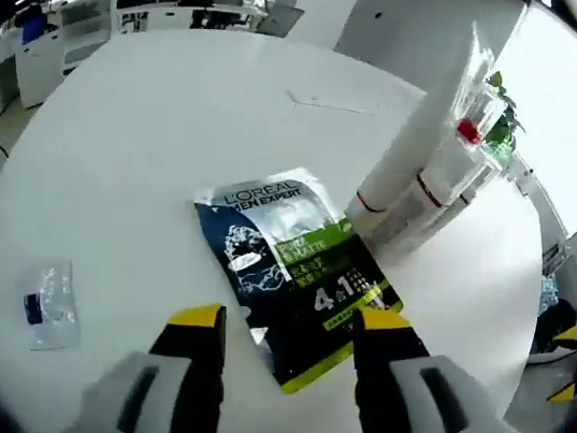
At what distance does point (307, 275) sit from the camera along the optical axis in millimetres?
152

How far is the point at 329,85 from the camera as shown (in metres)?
0.422

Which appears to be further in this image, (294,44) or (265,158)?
(294,44)

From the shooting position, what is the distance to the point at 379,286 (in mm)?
162

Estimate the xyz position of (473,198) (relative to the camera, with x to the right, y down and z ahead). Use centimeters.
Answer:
(14.7, -1.3, 13.6)

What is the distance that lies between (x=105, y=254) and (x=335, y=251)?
172 millimetres

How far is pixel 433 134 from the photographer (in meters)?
0.105

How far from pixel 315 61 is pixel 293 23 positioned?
50.01 inches

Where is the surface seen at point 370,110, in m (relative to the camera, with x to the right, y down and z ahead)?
(0.168, -0.218, 0.409)

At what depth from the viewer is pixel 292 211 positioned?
183 millimetres

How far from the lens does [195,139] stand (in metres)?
0.207

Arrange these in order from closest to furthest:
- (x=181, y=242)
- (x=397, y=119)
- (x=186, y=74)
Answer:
(x=181, y=242) → (x=186, y=74) → (x=397, y=119)

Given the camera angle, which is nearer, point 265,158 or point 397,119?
point 265,158

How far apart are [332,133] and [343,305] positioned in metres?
0.229

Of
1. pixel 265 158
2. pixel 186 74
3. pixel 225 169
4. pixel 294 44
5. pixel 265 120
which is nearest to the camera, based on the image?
pixel 225 169

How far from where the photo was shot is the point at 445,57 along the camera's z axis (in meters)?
1.527

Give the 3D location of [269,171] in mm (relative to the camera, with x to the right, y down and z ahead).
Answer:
(-18, -42, 211)

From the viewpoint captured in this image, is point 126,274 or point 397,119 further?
point 397,119

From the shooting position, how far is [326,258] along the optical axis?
16.5cm

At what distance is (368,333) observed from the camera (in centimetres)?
7.7

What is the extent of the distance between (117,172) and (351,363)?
0.241 m

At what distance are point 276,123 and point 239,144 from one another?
2.83 inches

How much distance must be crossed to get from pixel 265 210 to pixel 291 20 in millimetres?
1853
